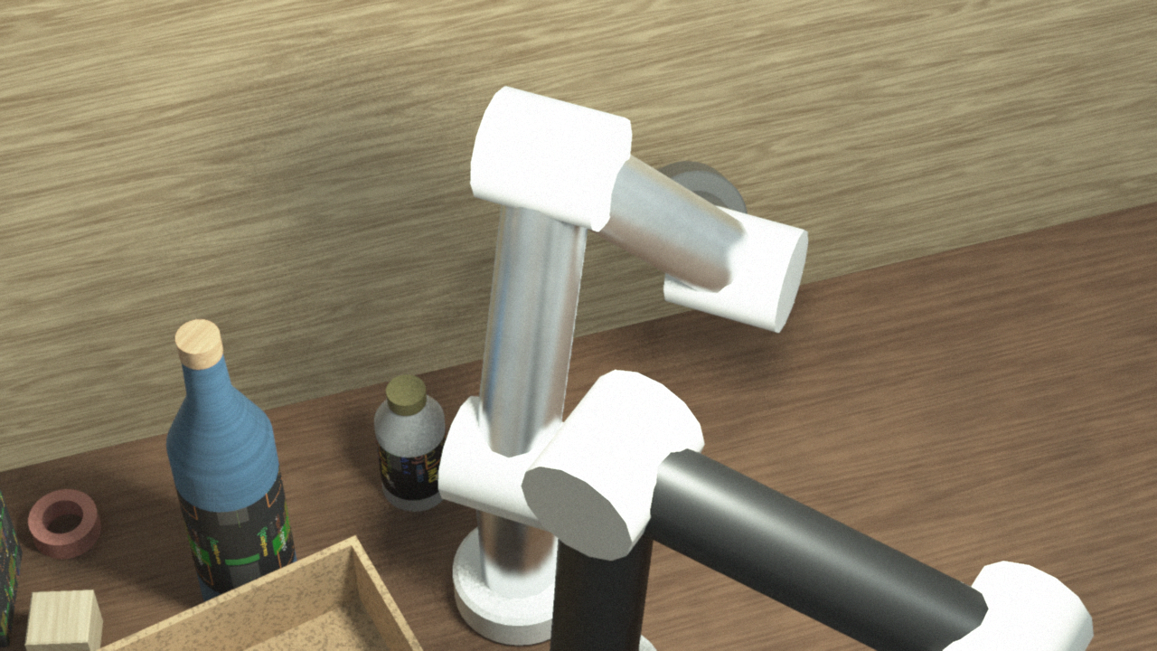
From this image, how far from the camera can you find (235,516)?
5.568ft

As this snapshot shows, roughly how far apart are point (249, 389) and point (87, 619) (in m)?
0.55

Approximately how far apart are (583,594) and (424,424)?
353mm

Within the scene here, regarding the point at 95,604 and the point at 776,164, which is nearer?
the point at 95,604

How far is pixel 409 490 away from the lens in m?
1.85

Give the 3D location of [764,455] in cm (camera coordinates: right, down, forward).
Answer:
(14.9, 10.4, 190.3)

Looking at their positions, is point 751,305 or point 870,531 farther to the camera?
point 870,531

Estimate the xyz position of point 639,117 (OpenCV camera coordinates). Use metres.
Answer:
(0.055, -0.188, 2.148)

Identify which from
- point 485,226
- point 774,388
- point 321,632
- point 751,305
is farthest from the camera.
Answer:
point 485,226

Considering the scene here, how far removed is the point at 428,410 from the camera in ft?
5.93

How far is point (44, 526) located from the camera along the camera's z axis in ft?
6.10

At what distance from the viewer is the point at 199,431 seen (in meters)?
1.65

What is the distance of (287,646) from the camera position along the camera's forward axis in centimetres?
179.1

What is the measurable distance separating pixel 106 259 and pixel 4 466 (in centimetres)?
28.8

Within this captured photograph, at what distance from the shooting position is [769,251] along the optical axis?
5.515 ft

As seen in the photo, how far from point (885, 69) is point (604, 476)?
0.93 meters

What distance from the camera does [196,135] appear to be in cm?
200.8
